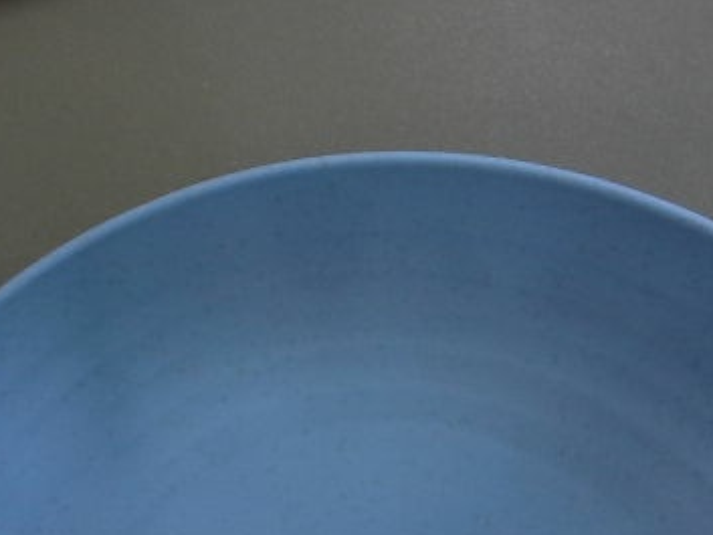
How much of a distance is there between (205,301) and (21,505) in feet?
0.178

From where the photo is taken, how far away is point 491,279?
0.187 m

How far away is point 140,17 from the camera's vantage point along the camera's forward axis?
0.229 m

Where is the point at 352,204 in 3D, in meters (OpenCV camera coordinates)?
(-0.001, -0.012, 0.184)

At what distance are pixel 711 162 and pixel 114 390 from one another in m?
0.134

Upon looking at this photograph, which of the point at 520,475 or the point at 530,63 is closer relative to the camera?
the point at 520,475

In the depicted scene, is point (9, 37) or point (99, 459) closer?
point (99, 459)

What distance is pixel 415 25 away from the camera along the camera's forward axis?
0.223m

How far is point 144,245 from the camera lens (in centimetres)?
17.9

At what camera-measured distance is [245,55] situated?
0.223m

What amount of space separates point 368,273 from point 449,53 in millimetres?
63

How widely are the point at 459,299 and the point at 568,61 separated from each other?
66 mm

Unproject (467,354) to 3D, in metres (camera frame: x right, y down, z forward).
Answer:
(0.022, 0.017, 0.188)

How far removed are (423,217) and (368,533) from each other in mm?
62

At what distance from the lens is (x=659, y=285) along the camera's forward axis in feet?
0.593

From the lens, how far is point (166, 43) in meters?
0.226

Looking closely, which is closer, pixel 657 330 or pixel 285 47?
pixel 657 330

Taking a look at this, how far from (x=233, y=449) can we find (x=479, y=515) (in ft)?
0.163

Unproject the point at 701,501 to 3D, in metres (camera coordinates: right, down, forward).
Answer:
(0.063, 0.043, 0.178)

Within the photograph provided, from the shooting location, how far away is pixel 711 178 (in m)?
0.205

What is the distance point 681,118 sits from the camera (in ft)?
0.689
